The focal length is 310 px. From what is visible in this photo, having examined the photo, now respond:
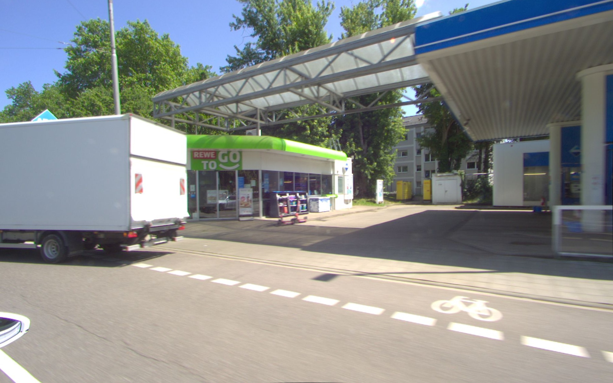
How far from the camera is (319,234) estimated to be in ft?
36.6

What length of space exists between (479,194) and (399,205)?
715cm

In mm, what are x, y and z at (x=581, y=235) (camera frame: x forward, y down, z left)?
(9040, 1061, -7913)

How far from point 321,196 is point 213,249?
1263 centimetres

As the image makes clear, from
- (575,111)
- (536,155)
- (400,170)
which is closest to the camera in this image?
(575,111)

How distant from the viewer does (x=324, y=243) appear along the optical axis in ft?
30.6

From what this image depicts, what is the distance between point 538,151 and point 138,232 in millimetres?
24268

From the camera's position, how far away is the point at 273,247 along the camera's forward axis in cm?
906

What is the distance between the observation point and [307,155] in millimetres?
17948

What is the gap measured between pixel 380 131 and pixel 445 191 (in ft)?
26.2

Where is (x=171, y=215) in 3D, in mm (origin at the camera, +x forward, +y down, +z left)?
(8320, 469, 3592)

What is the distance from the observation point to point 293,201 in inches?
700

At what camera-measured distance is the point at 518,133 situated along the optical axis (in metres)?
19.1

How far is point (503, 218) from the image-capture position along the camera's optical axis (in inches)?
630

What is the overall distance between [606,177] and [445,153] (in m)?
25.7

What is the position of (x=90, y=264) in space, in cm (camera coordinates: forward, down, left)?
(736, 150, 508)

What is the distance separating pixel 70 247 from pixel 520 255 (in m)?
10.6

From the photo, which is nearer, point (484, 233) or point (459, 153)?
point (484, 233)

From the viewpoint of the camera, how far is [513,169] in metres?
22.0

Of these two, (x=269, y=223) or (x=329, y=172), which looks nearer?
(x=269, y=223)

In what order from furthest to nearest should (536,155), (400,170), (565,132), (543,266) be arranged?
(400,170), (536,155), (565,132), (543,266)

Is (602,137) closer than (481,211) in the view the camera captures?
Yes

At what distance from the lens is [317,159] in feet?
67.6
